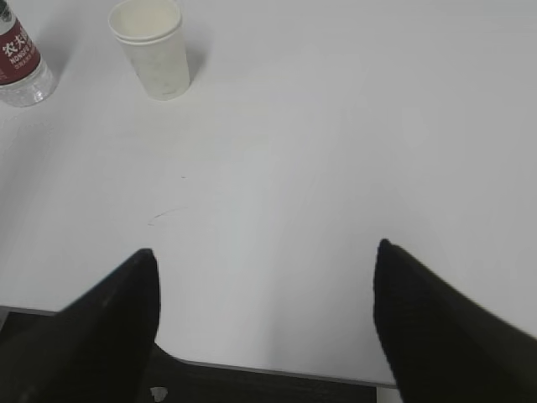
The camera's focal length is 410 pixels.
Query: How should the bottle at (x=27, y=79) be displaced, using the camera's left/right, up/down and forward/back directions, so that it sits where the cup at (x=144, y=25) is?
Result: Right 5.1 inches, up 2.2 inches and back 0.3 inches
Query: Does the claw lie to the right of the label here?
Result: Yes
